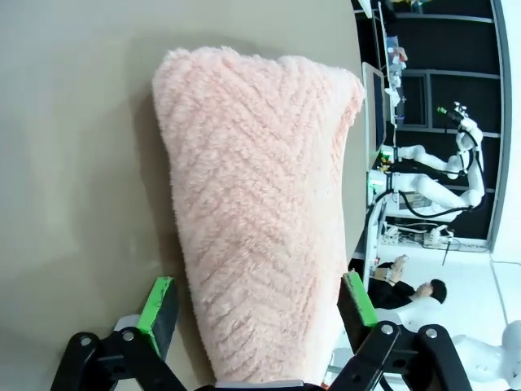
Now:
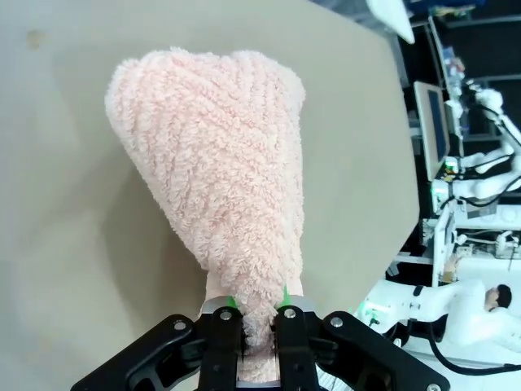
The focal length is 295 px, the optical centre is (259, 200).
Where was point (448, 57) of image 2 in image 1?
[392, 45]
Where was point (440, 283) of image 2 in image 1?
[370, 280]
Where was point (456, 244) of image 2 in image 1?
[385, 235]
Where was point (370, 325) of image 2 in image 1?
hidden
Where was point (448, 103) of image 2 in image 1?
[386, 90]
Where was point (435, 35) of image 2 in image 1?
[381, 22]
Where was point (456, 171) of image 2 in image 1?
[392, 161]
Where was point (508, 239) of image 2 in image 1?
[443, 233]
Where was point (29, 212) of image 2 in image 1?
out of view
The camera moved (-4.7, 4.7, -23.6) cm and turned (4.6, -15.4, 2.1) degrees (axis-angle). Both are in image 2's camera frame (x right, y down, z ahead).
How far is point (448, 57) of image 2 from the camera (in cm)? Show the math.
In image 1: (392, 45)
Lens distortion: too large to triangulate
Depth by eye ~ 303.6 cm
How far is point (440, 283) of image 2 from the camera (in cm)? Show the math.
In image 1: (370, 280)
Lens distortion: too large to triangulate
Depth by eye ~ 178.2 cm
